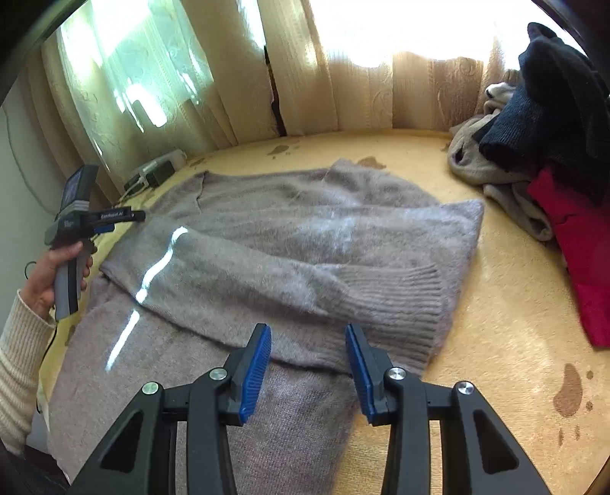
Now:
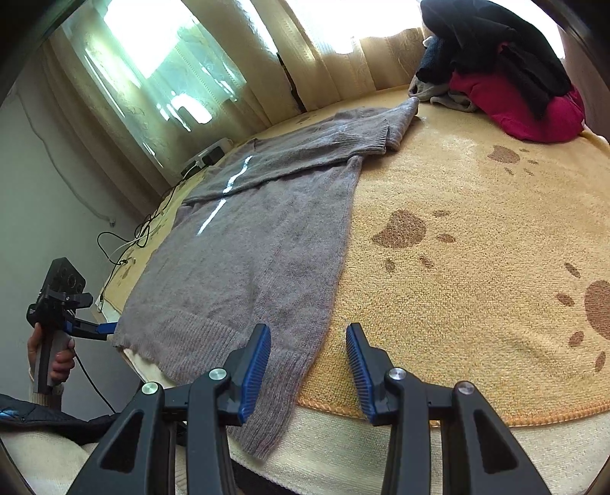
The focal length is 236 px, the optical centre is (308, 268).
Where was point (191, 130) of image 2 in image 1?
[144, 130]
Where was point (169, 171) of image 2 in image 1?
[117, 177]
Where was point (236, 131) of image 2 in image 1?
[193, 142]
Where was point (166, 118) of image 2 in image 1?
[121, 110]
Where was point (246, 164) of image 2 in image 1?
[174, 242]
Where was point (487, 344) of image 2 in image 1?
out of view
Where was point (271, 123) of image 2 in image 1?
[237, 142]
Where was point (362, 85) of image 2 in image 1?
[375, 117]
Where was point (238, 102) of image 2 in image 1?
[200, 107]
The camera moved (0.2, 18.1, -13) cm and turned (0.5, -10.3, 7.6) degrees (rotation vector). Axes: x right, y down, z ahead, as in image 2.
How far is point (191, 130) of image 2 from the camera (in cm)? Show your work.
Same point in image 1: (144, 130)
Lens distortion: too large to triangulate
Estimated depth ≈ 68.8 cm
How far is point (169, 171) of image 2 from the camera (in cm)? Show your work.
Same point in image 1: (117, 177)
Lens distortion: too large to triangulate
Estimated depth ≈ 79.3 cm
